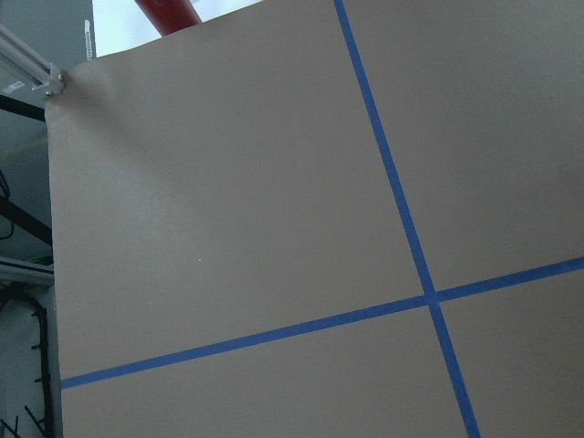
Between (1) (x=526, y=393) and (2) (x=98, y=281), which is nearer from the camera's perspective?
(1) (x=526, y=393)

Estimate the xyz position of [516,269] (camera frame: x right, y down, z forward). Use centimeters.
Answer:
(20.3, 4.4, 38.3)

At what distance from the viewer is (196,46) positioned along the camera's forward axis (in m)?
0.53

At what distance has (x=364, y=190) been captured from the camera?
17.12 inches

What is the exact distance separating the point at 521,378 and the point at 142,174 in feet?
1.44

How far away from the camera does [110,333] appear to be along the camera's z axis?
0.46m

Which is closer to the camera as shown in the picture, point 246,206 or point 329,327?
point 329,327

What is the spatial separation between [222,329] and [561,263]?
12.75 inches

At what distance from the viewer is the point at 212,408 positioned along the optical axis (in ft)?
1.36

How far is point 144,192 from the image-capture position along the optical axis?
0.49m

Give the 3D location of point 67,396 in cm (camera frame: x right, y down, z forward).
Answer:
(-24.1, 18.7, 45.2)

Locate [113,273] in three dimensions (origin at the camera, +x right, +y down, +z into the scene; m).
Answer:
(-0.200, 0.058, 0.475)

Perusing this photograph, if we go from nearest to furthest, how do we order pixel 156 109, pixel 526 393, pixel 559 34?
pixel 526 393, pixel 559 34, pixel 156 109

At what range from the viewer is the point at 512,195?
1.312ft

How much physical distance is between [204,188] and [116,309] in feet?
0.54

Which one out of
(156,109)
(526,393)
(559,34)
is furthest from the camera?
(156,109)

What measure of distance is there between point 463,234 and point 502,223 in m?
0.04

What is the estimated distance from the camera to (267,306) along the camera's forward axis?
42.7 centimetres

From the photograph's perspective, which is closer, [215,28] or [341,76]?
[341,76]

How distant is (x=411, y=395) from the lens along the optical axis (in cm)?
37.8

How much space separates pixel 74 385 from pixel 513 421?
0.43 m

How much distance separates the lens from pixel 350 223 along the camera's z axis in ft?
1.41

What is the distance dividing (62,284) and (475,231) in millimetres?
449
